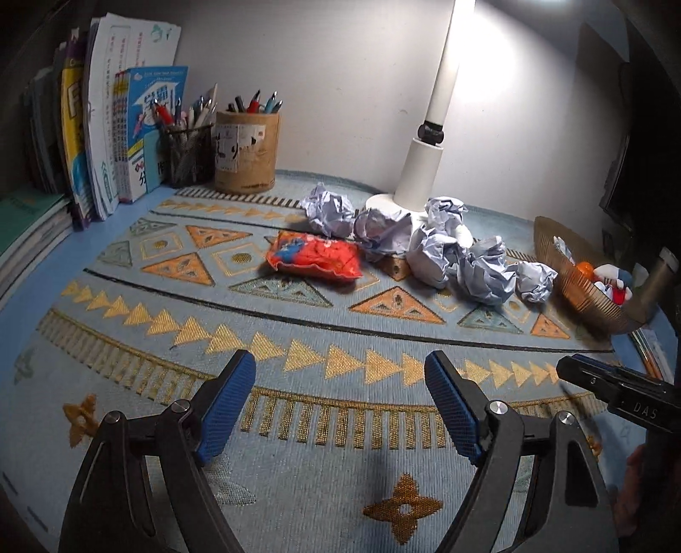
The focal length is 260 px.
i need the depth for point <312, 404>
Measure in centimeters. Approximately 14.3 cm.
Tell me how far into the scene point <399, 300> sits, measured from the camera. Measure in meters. Approximately 0.229 m.
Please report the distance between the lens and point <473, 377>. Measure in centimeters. Approximately 17.3 cm.
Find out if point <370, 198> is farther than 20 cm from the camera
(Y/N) Y.
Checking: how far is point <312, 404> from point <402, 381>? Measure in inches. Approximately 2.5 in.
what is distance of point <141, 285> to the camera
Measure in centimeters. Approximately 18.5 cm.
